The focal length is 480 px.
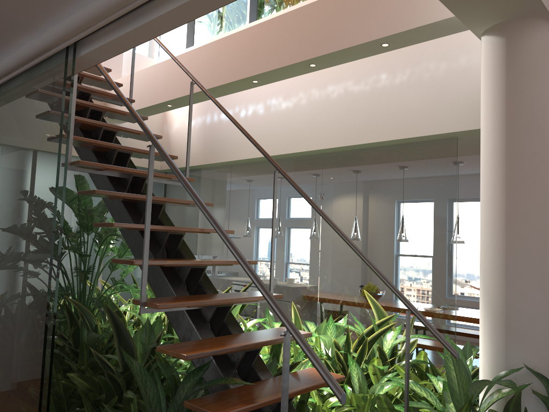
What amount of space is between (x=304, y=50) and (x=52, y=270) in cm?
214

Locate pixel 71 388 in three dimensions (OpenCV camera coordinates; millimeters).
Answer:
(-1137, 1023, 2664)

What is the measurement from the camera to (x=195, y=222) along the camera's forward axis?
536 centimetres

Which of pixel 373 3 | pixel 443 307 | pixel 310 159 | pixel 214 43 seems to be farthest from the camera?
pixel 310 159

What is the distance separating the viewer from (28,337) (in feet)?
7.08

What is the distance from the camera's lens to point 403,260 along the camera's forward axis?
11.9 feet

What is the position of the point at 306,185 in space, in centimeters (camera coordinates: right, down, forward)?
(29, -19, 433)

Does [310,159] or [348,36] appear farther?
[310,159]

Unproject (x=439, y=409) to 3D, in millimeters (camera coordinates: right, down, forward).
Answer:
(758, 933, 2187)

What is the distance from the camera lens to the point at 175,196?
5.66 meters

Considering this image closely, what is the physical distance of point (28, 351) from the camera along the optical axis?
2.14 metres

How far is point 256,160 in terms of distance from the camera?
15.5ft

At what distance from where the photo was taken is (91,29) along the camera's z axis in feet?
6.29

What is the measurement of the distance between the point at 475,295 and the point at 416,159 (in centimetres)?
503

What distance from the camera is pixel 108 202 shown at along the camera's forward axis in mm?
2774

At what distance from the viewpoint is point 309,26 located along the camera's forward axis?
325cm

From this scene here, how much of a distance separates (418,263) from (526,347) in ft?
4.58

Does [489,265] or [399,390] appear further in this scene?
[399,390]

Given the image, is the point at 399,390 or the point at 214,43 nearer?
the point at 399,390

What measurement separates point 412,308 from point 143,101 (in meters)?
3.50

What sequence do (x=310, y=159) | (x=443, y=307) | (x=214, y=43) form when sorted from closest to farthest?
(x=443, y=307) < (x=214, y=43) < (x=310, y=159)

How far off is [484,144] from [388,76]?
58.3 inches

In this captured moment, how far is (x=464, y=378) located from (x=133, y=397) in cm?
151
